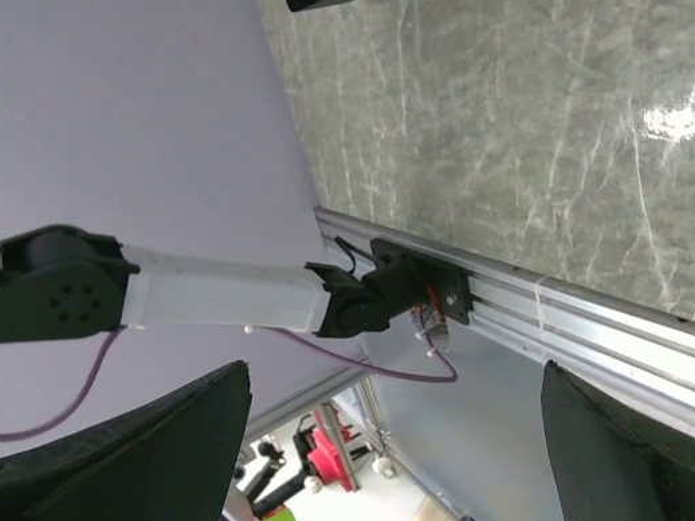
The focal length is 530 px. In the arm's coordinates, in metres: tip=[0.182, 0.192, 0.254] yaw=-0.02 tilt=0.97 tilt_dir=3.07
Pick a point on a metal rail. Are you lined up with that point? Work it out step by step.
Metal rail: pixel (576, 333)
Spot straight below the gripper: right of the image
Error right in the image ≈ -0.090 m
Error up in the image ≈ -0.229 m
Image right, in the arm's axes = (cos(yaw), sin(yaw)) = (cos(-0.02), sin(-0.02)) = (1.000, -0.020)
Image up, in the arm's axes = (-sin(yaw), cos(yaw)) = (0.020, 1.000)
Move = error right × image right + error up × image up = -0.090 × (1.000, -0.020) + (-0.229) × (0.020, 1.000) = (-0.095, -0.227) m
New position = tip + move = (0.182, 0.192) + (-0.095, -0.227) = (0.087, -0.035) m
Length of the move = √((-0.095)² + (-0.227)²) = 0.246 m
Lined up (within 0.02 m)? 0.246 ≥ 0.02, so no
